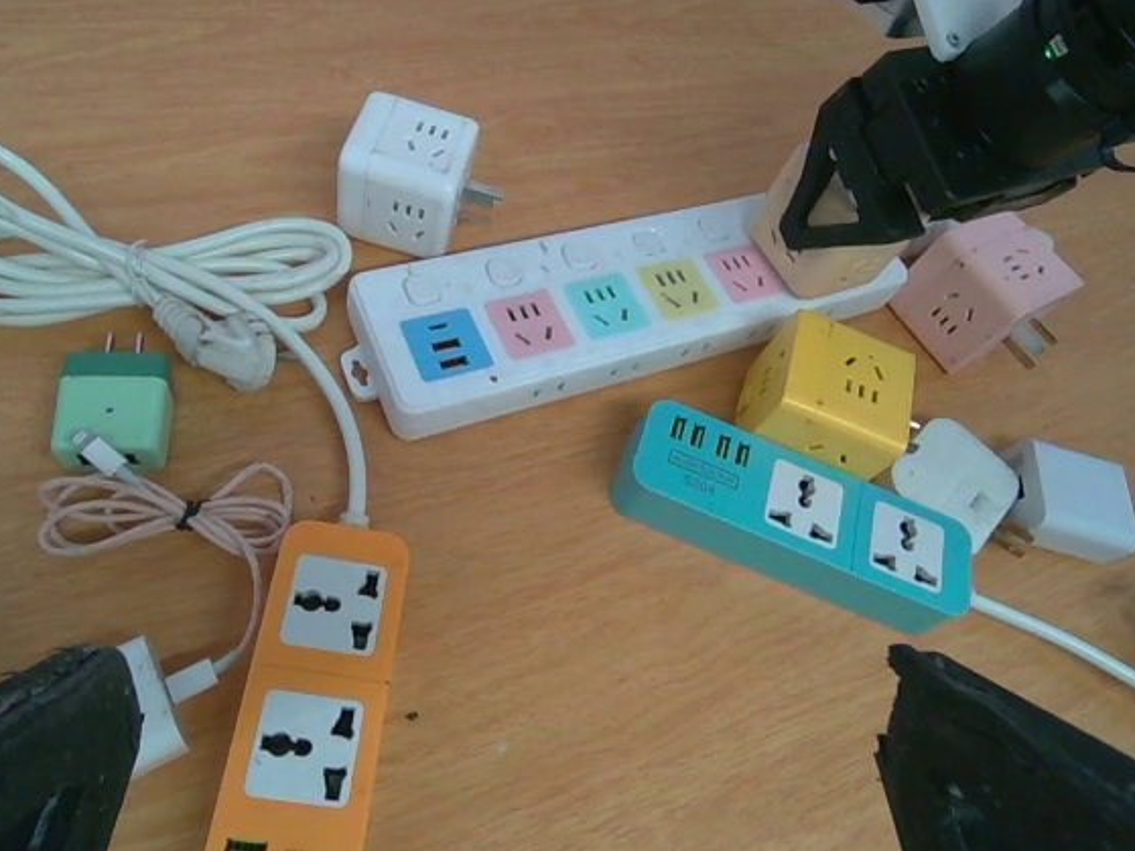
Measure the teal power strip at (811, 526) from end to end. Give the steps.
True size ≈ 16.1 cm
Opposite edges: (628, 449), (971, 594)
Apparent size = √((971 − 628)² + (594 − 449)²) = 372 px
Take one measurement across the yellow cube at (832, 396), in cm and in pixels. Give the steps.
True size ≈ 6.2 cm
Opposite edges: (808, 453), (860, 332)
Apparent size = √((860 − 808)² + (453 − 332)²) = 132 px
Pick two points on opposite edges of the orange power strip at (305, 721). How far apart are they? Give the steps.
True size ≈ 4.8 cm
Opposite edges: (241, 710), (381, 734)
Apparent size = √((381 − 241)² + (734 − 710)²) = 142 px
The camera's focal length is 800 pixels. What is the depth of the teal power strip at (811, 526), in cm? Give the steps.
Distance = focal length × true size ÷ apparent size = 800 × 16.1 ÷ 372 = 34.6 cm
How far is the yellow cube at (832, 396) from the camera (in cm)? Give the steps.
Distance = focal length × true size ÷ apparent size = 800 × 6.2 ÷ 132 = 37.6 cm
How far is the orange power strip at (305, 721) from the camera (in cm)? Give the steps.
Distance = focal length × true size ÷ apparent size = 800 × 4.8 ÷ 142 = 27.0 cm
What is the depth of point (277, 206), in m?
0.416
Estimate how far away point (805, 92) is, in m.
0.556
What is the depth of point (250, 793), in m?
0.255
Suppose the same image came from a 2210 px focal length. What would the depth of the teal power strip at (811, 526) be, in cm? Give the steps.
Distance = focal length × true size ÷ apparent size = 2210 × 16.1 ÷ 372 = 95.6 cm
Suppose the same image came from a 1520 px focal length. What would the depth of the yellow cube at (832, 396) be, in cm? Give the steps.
Distance = focal length × true size ÷ apparent size = 1520 × 6.2 ÷ 132 = 71.4 cm
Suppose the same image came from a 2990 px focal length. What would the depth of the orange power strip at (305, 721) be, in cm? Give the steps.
Distance = focal length × true size ÷ apparent size = 2990 × 4.8 ÷ 142 = 101.1 cm
